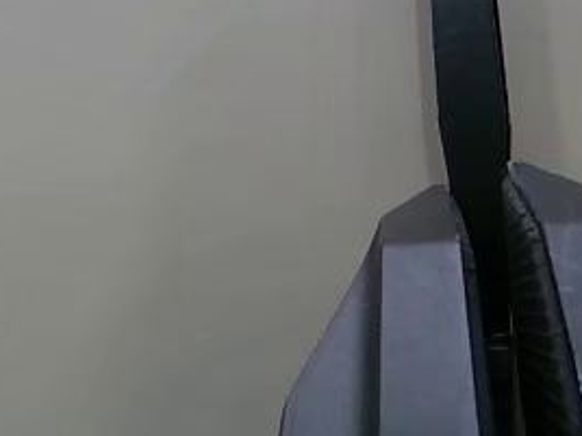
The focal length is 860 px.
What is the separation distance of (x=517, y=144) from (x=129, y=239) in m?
0.051

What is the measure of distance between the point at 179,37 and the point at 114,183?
0.076 feet

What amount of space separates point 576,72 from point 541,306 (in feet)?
0.156

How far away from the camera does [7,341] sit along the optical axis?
4.01 inches

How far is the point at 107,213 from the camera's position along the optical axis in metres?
0.108

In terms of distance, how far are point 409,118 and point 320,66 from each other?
0.015 meters

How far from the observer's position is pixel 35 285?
10.5 cm

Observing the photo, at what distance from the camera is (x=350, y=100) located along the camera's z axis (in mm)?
109

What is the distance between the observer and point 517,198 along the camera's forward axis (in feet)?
0.292

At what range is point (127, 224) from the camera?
0.106m

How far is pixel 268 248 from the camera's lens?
0.101m

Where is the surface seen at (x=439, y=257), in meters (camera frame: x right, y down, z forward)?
(0.012, 0.003, 0.068)

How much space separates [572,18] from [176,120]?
55 mm

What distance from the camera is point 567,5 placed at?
11.3 cm

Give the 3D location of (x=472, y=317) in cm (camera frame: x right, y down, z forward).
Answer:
(1.4, 0.8, 6.5)

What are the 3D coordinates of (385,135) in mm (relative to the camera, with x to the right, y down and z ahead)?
(12, -10, 105)

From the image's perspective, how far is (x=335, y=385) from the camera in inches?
2.59

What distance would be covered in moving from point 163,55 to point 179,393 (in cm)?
4.6
